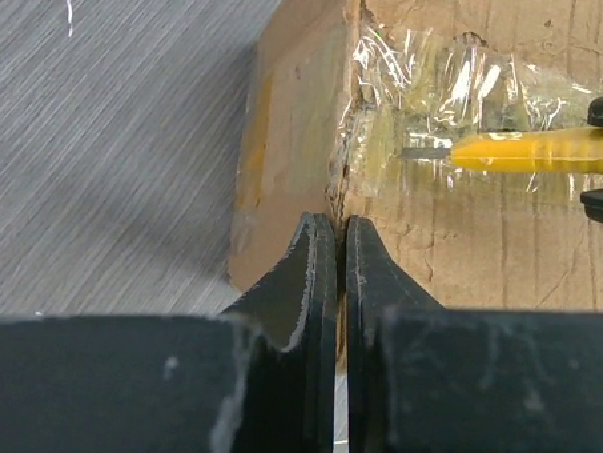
Distance from the end of the fingers to the cutter at (589,153), please.
A: 0.236 m
B: 0.435 m
C: 0.070 m
D: 0.128 m
C
